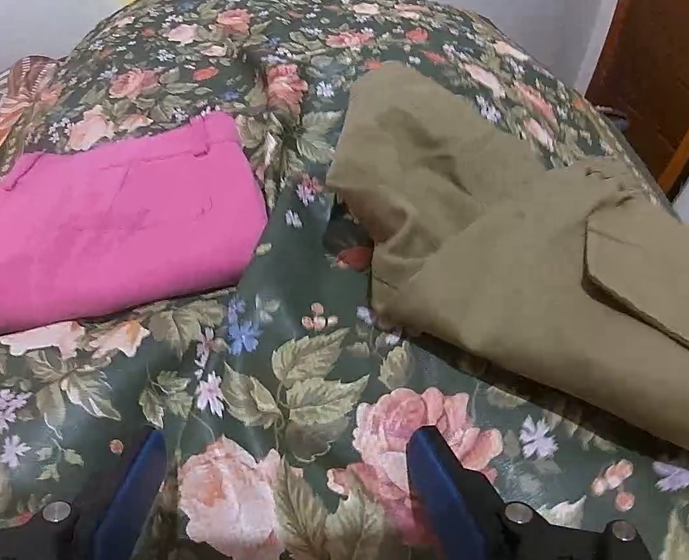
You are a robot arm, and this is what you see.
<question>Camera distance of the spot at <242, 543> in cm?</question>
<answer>Roughly 10.4 cm.</answer>
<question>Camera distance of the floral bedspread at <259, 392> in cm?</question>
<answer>Roughly 13.5 cm.</answer>
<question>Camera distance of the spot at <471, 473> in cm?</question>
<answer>Roughly 8.5 cm.</answer>
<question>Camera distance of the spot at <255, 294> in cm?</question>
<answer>Roughly 16.7 cm.</answer>
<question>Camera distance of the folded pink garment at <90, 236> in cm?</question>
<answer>Roughly 19.0 cm.</answer>
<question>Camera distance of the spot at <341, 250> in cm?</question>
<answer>Roughly 19.9 cm.</answer>
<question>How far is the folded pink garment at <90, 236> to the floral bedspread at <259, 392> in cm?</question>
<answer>I get 14.1 cm.</answer>
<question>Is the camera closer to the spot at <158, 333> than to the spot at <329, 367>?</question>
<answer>no</answer>
